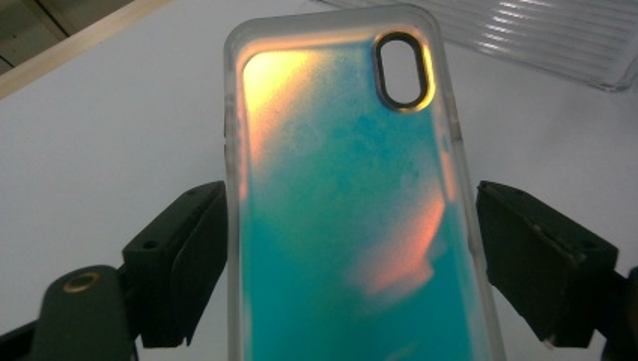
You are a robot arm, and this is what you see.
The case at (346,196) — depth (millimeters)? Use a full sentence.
The estimated depth of the case at (346,196) from the camera is 87 millimeters.

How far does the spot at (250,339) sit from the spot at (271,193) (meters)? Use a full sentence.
Going straight from the spot at (271,193) to the spot at (250,339) covers 0.037 meters.

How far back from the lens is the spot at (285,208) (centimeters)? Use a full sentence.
The distance from the camera to the spot at (285,208) is 8.7 centimeters.

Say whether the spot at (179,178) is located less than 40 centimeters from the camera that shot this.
Yes

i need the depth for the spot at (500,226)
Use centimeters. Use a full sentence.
The range from the camera to the spot at (500,226) is 8.0 centimeters.

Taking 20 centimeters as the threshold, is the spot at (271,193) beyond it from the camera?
No

